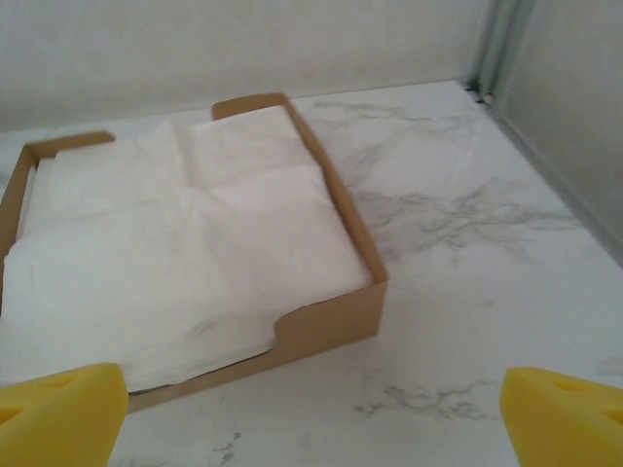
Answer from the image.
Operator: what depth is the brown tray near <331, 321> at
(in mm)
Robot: 204 mm
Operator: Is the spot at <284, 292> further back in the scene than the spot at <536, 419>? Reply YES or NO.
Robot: YES
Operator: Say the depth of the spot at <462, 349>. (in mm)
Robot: 227 mm
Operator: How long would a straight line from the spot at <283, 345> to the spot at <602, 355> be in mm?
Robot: 185 mm
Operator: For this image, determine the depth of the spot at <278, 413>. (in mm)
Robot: 207 mm
